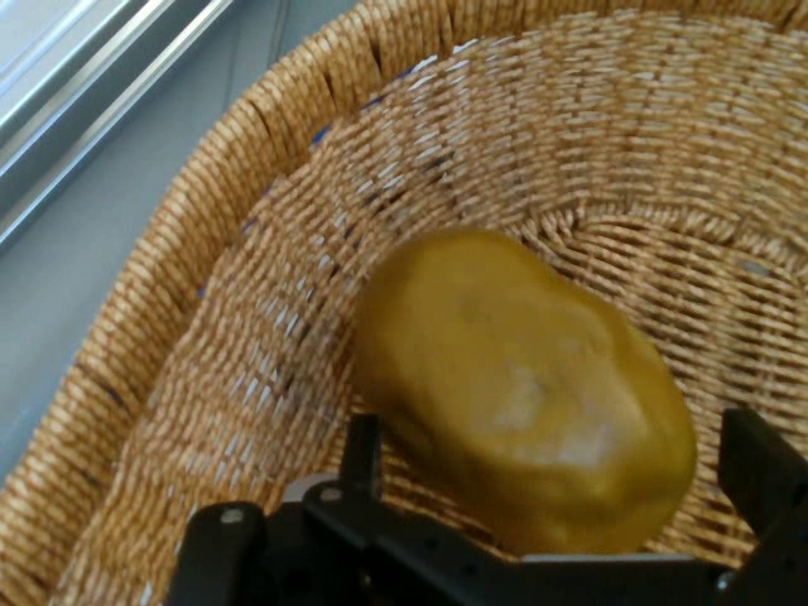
* **the potato depth:** 172 mm
* **true length of the potato:** 92 mm
* **gripper opening for the potato:** 60 mm
* **the basket depth:** 195 mm
